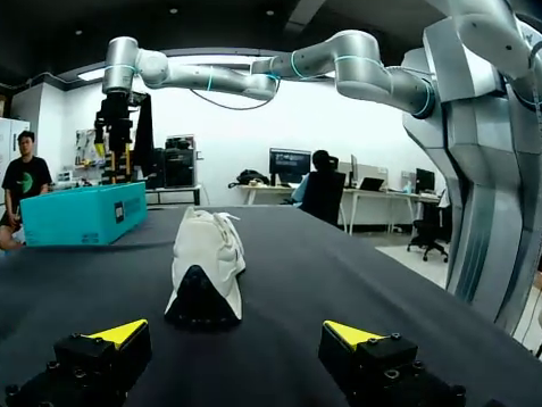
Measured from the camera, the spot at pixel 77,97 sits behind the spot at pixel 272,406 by 2515 millimetres.
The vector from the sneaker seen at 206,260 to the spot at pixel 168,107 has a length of 3418 millimetres.
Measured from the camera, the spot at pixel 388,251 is 2913 millimetres away.
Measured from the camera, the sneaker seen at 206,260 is 229 millimetres away.
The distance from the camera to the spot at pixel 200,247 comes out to 231 millimetres.
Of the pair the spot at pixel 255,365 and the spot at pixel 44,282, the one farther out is the spot at pixel 44,282.
